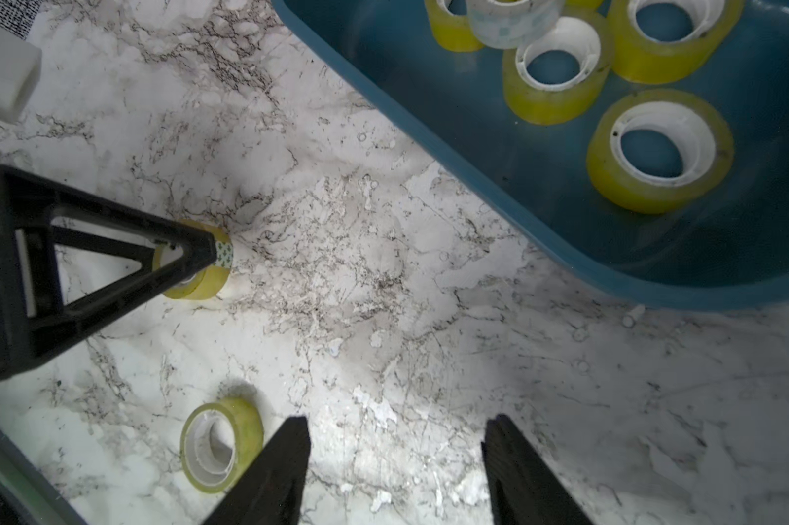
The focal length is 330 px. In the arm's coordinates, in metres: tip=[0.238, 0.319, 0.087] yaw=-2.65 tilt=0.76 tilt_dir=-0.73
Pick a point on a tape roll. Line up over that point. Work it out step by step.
Tape roll: pixel (669, 112)
Going straight down, the gripper lands at: (446, 399)
Error right in the image: about 0.103 m
Error up in the image: about 0.115 m
Image right, in the arm's axes = (cos(yaw), sin(yaw)) = (cos(-2.65), sin(-2.65)) = (-0.882, -0.472)
Image up, in the arm's axes = (-sin(yaw), cos(yaw)) = (0.472, -0.882)
Move = error right * image right + error up * image up = 0.103 * (-0.882, -0.472) + 0.115 * (0.472, -0.882) = (-0.037, -0.150) m
Target = tip + move = (0.238, 0.319) + (-0.037, -0.150) = (0.201, 0.169) m
Length of the move = sqrt((-0.037)^2 + (-0.150)^2) = 0.154 m
Lined up before the move (within 0.02 m)? 0.154 >= 0.02, so no
